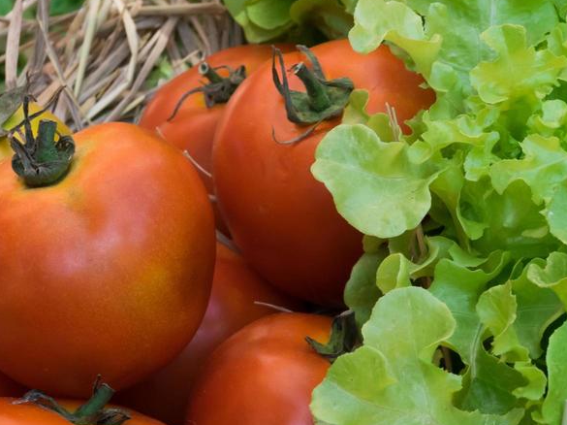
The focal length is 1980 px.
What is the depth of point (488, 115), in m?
0.501
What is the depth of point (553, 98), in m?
0.512
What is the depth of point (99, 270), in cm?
49.1
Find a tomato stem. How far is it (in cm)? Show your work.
Pixel: (84, 409)
Edge pixels: (15, 401), (130, 415)
Apparent span = sqrt((130 - 15)^2 + (415 - 401)^2) = 116 px
Physical span ≈ 2.9 cm
Distance = focal length * physical span / apparent span = 1980 * 2.9 / 116 = 49.5 cm
